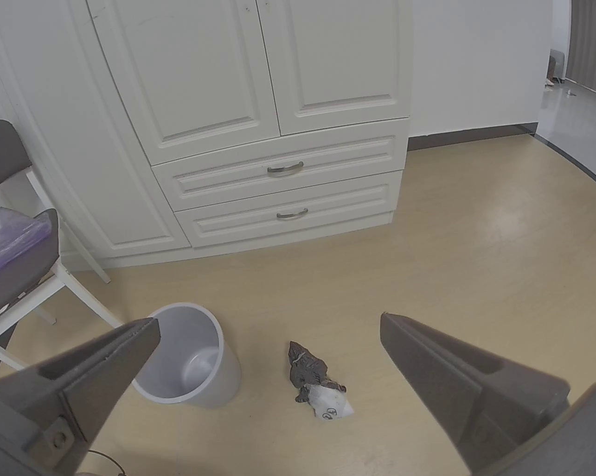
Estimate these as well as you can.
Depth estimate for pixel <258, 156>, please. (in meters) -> About 0.653 m
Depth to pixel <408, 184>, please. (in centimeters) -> About 113.9 cm
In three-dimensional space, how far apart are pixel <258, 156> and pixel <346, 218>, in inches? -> About 16.1 in
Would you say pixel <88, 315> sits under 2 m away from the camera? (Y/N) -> Y
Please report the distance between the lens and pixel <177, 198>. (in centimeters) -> About 70.6 cm
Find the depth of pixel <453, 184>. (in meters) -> About 1.101 m
